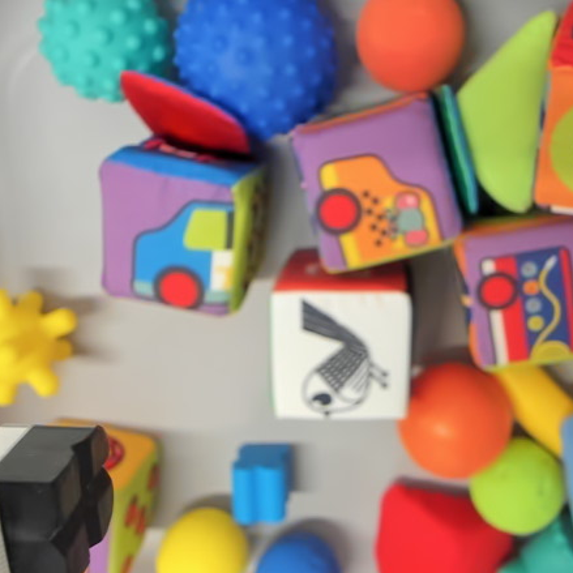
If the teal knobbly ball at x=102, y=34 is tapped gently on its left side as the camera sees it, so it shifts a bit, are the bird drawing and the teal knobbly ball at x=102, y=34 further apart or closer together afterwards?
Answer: closer together
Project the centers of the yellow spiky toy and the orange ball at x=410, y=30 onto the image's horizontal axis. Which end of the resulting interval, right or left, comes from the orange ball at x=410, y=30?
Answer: right
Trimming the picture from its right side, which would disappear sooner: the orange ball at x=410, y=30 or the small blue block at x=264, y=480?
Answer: the orange ball
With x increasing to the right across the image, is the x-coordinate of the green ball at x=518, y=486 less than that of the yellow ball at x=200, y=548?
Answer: no
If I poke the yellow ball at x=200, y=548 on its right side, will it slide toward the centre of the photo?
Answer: no
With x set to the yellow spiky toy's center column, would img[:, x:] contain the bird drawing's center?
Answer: yes
